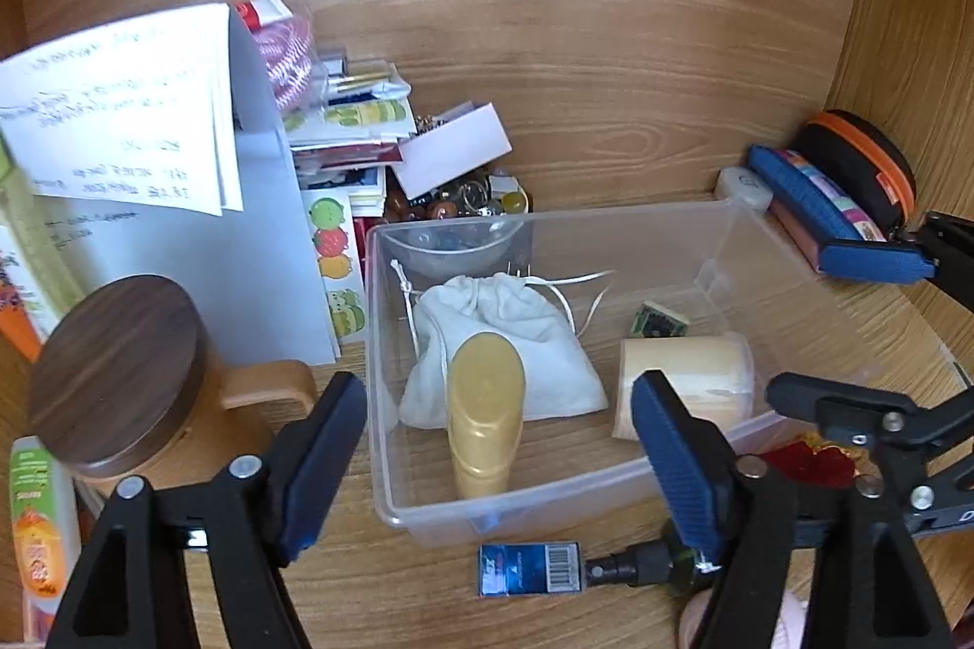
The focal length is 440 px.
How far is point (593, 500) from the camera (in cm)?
17.3
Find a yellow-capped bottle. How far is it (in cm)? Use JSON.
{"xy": [484, 420], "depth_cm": 12.6}
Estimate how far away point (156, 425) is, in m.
0.097
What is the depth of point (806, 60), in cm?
36.4
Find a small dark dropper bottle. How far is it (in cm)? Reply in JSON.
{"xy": [644, 567], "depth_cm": 14.9}
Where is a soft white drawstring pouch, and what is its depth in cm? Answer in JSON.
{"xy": [557, 364], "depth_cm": 21.9}
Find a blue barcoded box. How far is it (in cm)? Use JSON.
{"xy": [529, 569], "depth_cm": 16.7}
